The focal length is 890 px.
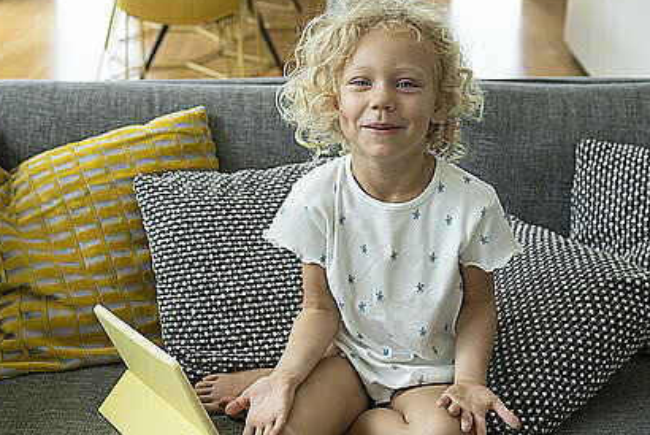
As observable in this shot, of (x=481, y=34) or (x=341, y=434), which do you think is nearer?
(x=341, y=434)

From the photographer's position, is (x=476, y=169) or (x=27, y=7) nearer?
(x=476, y=169)

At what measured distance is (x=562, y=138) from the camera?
1.66m

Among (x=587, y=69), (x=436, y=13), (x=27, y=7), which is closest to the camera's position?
(x=436, y=13)

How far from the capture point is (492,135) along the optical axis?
166 centimetres

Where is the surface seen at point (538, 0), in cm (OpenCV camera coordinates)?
(130, -133, 543)

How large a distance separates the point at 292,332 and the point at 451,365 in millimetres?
244

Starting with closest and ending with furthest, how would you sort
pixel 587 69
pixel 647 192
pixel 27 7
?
pixel 647 192 < pixel 587 69 < pixel 27 7

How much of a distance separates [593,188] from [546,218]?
13cm

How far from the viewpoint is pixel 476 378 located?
1257 mm

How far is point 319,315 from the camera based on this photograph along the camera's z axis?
1.33 meters

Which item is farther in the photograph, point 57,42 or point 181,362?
point 57,42

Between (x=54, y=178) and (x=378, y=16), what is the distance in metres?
0.67

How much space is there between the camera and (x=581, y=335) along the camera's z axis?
54.1 inches

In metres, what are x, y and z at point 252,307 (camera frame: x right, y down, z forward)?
(-0.12, 0.14, 1.44)

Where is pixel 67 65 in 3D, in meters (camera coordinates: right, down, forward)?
(-1.24, -0.73, 4.22)

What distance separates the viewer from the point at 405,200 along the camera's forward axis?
129 centimetres

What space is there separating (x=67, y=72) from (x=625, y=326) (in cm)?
333

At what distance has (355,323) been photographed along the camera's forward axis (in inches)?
53.0

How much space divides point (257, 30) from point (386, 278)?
3532 mm

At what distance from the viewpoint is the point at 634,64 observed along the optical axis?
342 centimetres

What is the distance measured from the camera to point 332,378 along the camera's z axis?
1313mm

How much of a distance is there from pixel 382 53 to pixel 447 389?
0.47 metres
